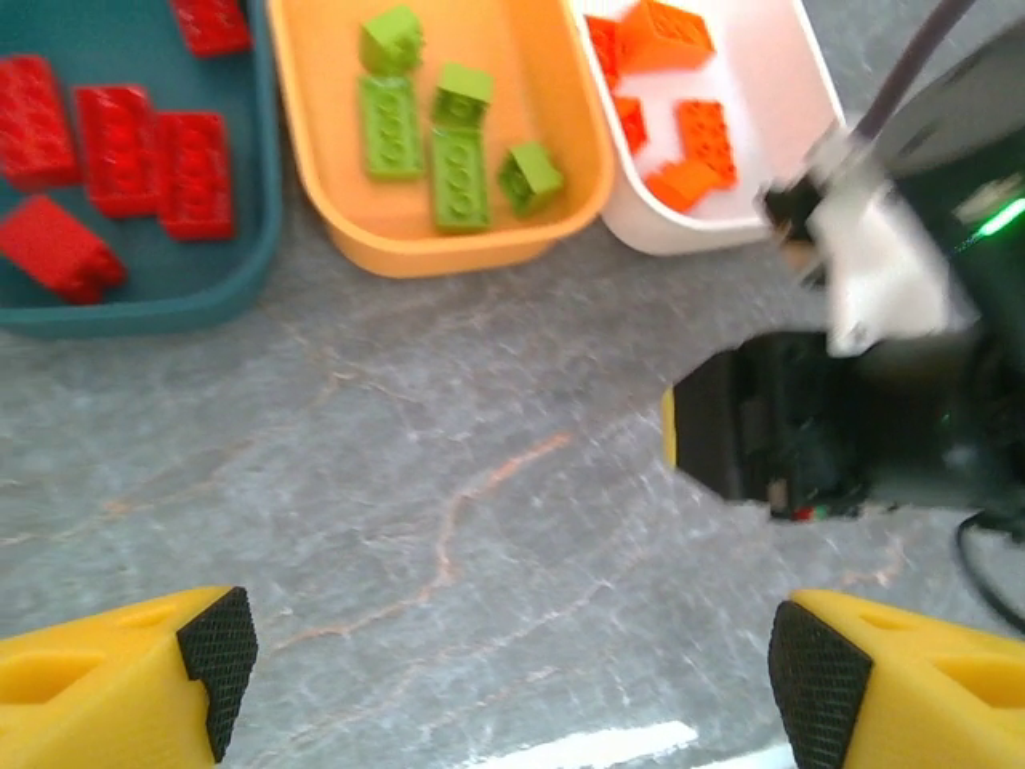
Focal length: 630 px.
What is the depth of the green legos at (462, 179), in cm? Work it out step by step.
Real size ≈ 3.2 cm
Opposite edges: (433, 181), (486, 179)
Size in the image = √((486 − 433)² + (181 − 179)²) = 53 px
Distance from the camera = focal length × real size ÷ size in the image = 630 × 3.2 ÷ 53 = 38.0 cm
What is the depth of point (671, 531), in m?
0.37
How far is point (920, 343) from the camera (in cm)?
19.3
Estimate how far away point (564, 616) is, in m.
0.35
